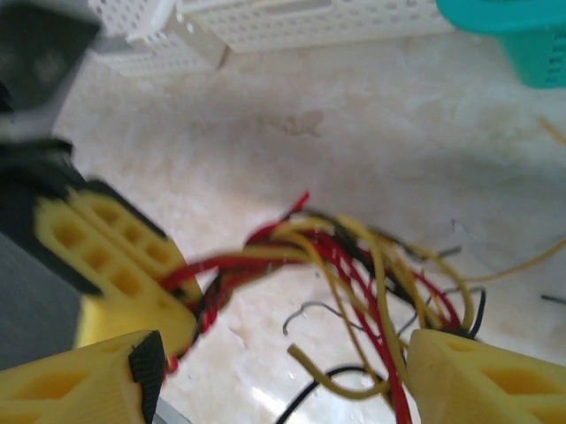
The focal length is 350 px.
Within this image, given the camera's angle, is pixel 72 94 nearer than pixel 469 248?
No

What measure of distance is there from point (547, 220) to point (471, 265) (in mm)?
49

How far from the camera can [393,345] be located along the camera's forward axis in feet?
0.38

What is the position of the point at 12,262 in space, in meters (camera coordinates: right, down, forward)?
(-0.074, 0.013, 0.094)

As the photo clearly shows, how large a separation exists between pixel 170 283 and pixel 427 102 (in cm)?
23.0

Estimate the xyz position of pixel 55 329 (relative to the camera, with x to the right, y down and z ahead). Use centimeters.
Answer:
(-6.7, 3.4, 10.1)

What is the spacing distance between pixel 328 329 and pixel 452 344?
17.7 centimetres

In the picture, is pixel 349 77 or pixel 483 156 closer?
pixel 483 156

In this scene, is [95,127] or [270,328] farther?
[95,127]

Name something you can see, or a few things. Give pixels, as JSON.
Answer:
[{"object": "teal basket", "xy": [522, 36]}]

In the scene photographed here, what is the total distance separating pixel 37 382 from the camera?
0.07m

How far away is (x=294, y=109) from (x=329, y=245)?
0.736ft

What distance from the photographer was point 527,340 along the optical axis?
19.1 centimetres

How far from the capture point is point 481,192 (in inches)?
8.81

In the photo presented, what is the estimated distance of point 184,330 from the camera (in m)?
0.12

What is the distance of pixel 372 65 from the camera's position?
0.966 feet

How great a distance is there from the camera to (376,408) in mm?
219

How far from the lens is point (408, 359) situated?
0.309 feet
